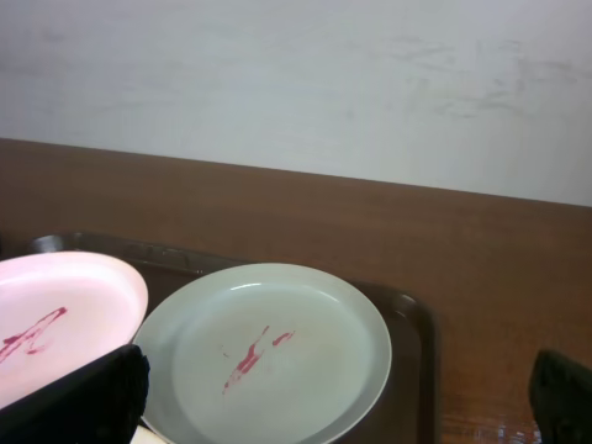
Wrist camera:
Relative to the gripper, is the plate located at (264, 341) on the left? Yes.
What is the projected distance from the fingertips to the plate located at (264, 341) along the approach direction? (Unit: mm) 180 millimetres.
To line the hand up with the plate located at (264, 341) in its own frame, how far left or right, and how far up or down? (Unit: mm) 59 millimetres left and 150 millimetres down.
